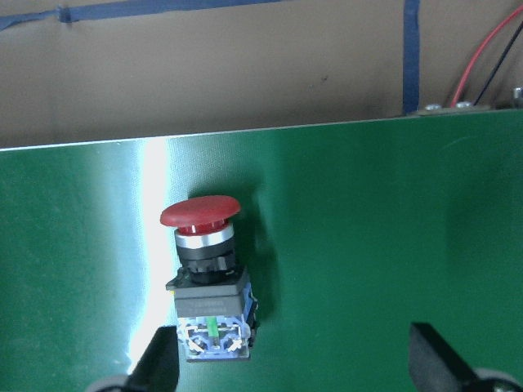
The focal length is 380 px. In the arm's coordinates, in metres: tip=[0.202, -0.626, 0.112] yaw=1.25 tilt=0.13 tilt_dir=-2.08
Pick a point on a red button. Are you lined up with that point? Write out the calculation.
Red button: at (197, 216)
Where the gripper would land: (296, 294)
Gap right in the image ≈ -0.043 m
Gap up in the image ≈ 0.048 m
Image right, in the arm's axes = (cos(yaw), sin(yaw)) = (cos(1.25), sin(1.25)) = (0.315, 0.949)
Image up, in the arm's axes = (-sin(yaw), cos(yaw)) = (-0.949, 0.315)
Move = gap right * image right + gap up * image up = -0.043 * (0.315, 0.949) + 0.048 * (-0.949, 0.315) = (-0.059, -0.026) m
Goal = tip + move = (0.202, -0.626) + (-0.059, -0.026) = (0.143, -0.652) m
Length of the move = sqrt((-0.059)^2 + (-0.026)^2) = 0.064 m
Lined up (within 0.02 m)? 0.064 >= 0.02, so no
